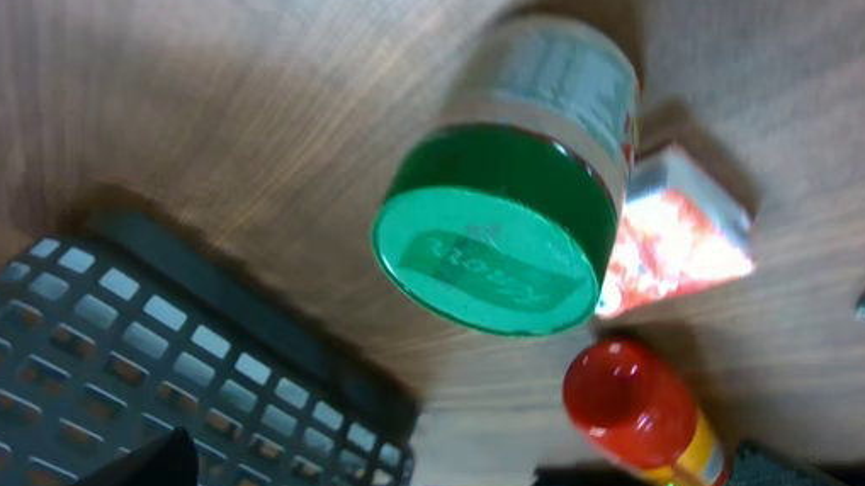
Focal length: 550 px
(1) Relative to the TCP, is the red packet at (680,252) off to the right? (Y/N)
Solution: Y
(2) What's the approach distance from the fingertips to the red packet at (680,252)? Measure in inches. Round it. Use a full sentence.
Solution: The forward distance from the fingertips along the gripper's axis to the red packet at (680,252) is 5 in.
